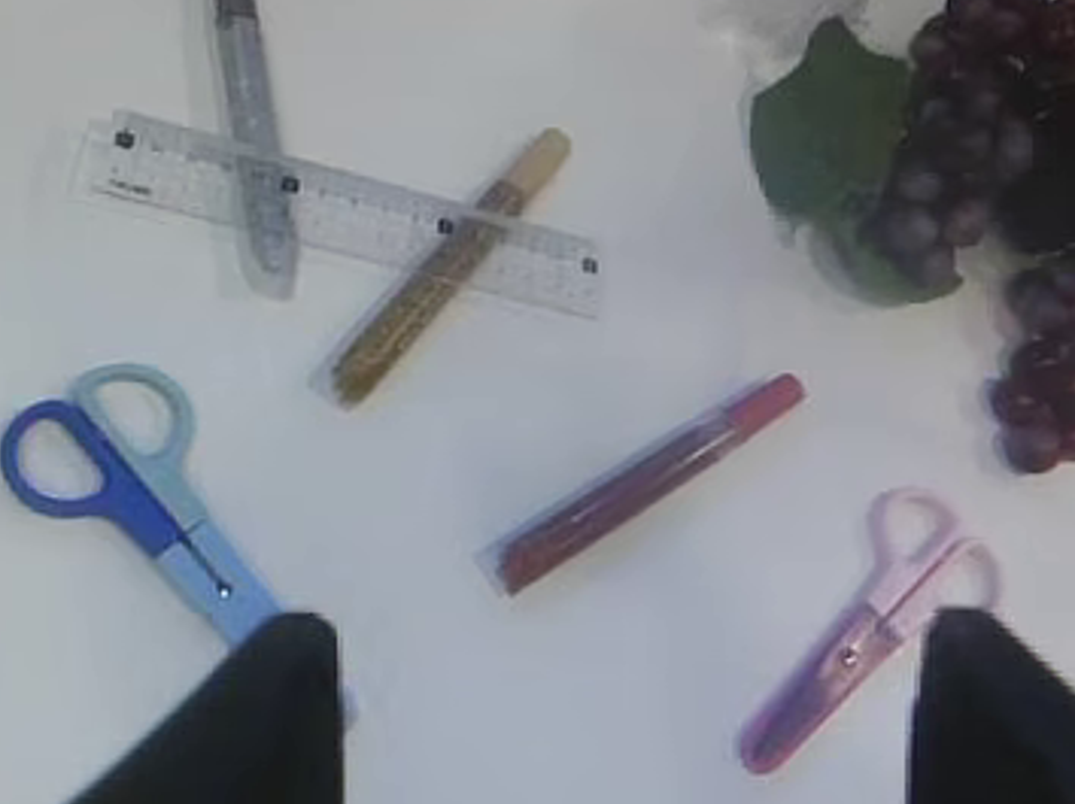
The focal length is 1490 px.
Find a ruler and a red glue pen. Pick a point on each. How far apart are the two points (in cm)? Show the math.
Ruler: pixel (138, 159), depth ≈ 45.0 cm
Red glue pen: pixel (578, 523), depth ≈ 45.2 cm
Difference across the image ≈ 17.2 cm
Depth difference = 45.2 - 45.0 = 0.2 cm
Straight-line distance = sqrt(difference across the image^2 + depth difference^2) = sqrt(17.2^2 + 0.2^2) = 17.2 cm
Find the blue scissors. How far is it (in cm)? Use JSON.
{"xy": [147, 493], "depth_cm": 41.2}
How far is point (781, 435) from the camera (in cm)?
50.7
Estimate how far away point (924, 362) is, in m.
0.55
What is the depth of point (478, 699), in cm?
42.8
